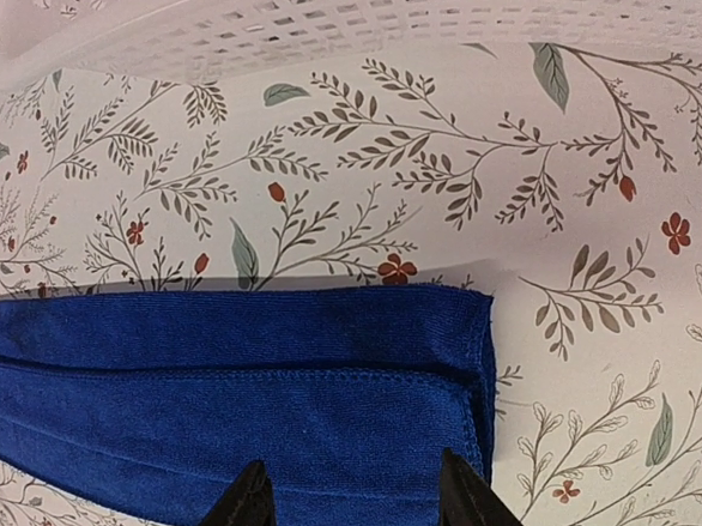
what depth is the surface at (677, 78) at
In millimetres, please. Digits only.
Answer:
138
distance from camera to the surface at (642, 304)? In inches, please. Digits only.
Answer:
5.6
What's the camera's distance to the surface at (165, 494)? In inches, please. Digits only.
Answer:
7.4
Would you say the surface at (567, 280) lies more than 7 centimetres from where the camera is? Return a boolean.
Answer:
true
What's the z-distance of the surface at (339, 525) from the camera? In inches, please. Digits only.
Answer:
6.5
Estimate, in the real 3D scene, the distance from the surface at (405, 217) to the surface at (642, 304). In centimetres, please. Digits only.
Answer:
11.0
